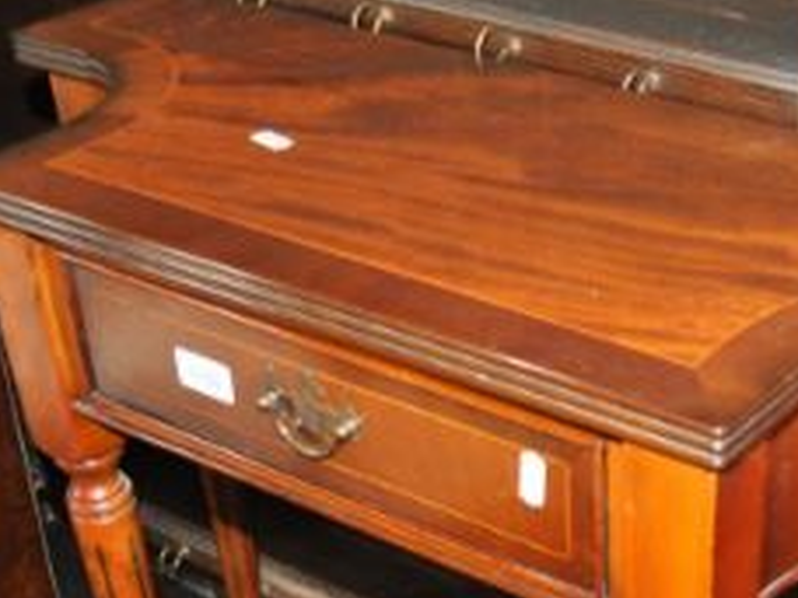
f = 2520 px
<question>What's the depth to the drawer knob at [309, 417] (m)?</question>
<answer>1.64m.</answer>
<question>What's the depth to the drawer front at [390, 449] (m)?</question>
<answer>1.62m.</answer>
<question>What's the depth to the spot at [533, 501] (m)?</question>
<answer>1.57m.</answer>
